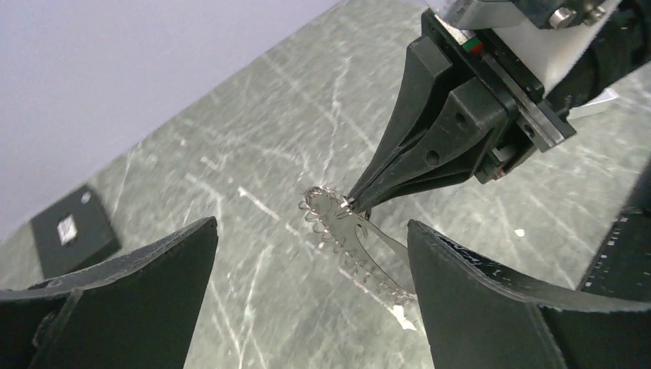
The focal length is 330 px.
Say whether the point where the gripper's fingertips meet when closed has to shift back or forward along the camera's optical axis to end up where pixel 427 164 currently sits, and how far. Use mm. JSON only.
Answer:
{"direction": "forward", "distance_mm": 22}

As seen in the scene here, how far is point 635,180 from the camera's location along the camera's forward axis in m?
0.406

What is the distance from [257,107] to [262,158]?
0.465 feet

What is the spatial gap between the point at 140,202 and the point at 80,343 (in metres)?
0.546

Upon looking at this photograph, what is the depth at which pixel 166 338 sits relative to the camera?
102mm

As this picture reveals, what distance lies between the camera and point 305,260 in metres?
0.428

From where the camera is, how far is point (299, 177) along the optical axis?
0.514m

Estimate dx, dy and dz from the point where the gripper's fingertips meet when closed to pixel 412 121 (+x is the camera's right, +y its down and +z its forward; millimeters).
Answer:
(51, -50, 19)

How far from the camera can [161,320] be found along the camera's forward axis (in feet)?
0.325

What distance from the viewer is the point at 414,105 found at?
0.534 ft

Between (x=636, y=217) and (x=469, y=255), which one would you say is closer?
(x=469, y=255)

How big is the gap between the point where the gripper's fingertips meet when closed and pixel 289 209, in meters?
0.336

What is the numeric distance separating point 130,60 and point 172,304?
616mm

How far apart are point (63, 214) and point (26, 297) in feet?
1.948

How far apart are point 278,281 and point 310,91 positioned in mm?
377

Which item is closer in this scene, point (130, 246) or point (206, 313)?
point (206, 313)

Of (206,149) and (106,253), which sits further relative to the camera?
(206,149)

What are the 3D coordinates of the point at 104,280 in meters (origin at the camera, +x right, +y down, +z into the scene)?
(-0.053, 0.023, 0.079)

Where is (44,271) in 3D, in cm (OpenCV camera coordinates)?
(-40.0, 12.1, 46.7)

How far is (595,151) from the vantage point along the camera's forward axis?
440 millimetres

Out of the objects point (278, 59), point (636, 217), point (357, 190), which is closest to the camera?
point (357, 190)

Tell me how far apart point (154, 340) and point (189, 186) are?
1.605ft

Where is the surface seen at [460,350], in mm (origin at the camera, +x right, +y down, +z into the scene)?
(38, 45, 91)

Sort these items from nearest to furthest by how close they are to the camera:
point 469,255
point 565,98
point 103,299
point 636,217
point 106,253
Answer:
1. point 103,299
2. point 469,255
3. point 565,98
4. point 636,217
5. point 106,253

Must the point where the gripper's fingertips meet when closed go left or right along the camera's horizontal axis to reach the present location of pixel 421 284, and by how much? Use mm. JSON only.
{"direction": "right", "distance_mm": 43}

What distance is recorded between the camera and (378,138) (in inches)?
20.92

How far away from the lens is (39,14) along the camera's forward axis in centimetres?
47.1
